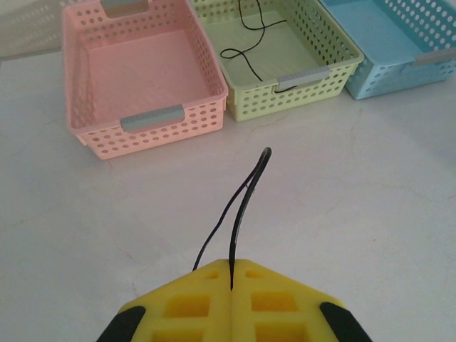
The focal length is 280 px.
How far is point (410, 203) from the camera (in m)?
0.380
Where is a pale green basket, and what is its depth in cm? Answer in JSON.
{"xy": [306, 53], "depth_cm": 53.0}
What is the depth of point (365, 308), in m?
0.316
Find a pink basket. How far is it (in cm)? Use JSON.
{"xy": [146, 85], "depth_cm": 48.6}
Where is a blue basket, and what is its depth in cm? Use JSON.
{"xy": [406, 37], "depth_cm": 55.2}
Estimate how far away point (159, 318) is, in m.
0.060
